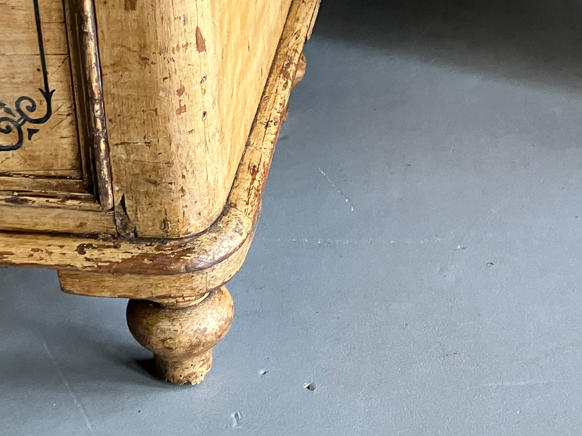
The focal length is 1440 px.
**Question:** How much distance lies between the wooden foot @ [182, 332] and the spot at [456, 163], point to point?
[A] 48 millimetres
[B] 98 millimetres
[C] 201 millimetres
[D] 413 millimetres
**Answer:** D

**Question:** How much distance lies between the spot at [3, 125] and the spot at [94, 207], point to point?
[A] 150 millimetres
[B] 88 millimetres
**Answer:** B

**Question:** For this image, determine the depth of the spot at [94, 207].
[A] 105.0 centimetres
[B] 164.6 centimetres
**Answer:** A

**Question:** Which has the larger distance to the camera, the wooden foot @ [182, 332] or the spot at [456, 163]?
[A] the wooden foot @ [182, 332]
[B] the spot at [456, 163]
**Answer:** B

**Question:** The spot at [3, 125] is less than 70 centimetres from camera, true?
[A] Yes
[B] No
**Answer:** B

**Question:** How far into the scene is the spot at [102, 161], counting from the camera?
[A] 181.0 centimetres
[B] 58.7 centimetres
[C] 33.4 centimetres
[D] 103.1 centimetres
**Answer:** D

